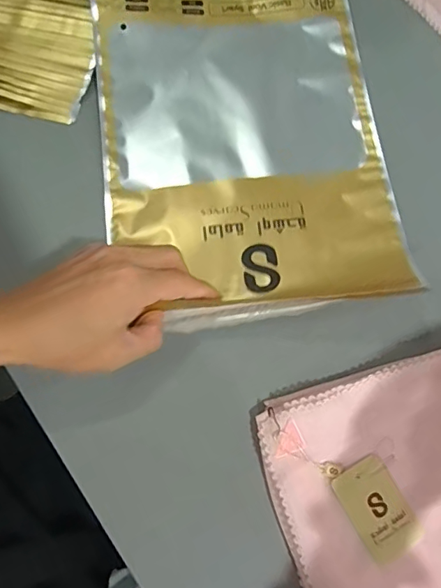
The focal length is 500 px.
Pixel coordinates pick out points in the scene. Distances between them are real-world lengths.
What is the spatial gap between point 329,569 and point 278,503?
0.053 meters

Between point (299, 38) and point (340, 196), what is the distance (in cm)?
17.5

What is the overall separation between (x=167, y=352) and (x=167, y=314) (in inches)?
1.19

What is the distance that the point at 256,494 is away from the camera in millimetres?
368

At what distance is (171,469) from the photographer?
37.8 centimetres

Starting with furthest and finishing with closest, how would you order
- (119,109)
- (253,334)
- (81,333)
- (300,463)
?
(119,109) > (253,334) > (300,463) > (81,333)

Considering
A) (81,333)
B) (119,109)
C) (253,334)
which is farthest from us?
(119,109)

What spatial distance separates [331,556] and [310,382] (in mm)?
120

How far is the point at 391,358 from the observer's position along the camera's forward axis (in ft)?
1.276

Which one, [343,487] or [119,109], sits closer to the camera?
[343,487]

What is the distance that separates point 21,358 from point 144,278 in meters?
0.091

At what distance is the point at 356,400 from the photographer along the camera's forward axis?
362 mm

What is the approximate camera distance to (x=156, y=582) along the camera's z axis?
35.3cm

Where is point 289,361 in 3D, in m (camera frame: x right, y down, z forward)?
(0.055, 0.053, 0.386)

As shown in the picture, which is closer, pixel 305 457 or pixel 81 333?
pixel 81 333

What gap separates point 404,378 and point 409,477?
0.070m

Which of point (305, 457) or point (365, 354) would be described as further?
point (365, 354)

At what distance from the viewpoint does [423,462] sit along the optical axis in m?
0.353

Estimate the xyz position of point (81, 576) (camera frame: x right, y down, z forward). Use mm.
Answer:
(-112, 229, 403)

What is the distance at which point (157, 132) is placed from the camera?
17.74 inches

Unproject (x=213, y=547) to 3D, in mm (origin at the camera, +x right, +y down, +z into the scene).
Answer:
(-5, 185, 359)

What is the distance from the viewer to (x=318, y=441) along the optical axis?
356 millimetres

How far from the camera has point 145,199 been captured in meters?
0.431
